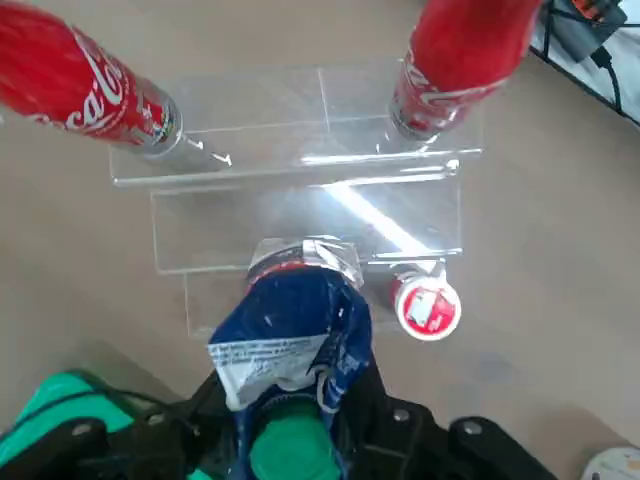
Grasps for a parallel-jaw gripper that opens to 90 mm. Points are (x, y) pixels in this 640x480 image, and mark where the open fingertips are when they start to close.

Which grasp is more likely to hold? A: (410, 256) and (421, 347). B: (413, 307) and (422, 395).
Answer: A

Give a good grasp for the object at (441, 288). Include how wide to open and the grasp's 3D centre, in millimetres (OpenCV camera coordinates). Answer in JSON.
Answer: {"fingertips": [[391, 328], [452, 274]], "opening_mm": 76, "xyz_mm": [92, 54, 363]}

